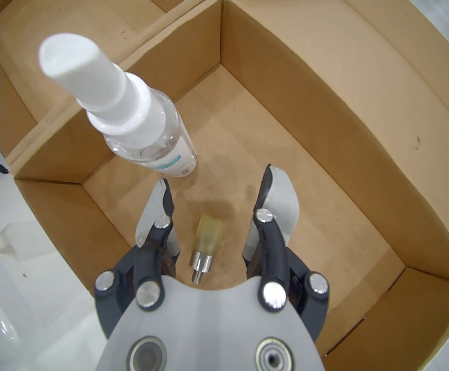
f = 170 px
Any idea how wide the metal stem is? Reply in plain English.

Probably around 21 millimetres.

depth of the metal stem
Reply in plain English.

The metal stem sits about 155 millimetres away.

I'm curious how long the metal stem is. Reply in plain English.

About 63 millimetres, I think.

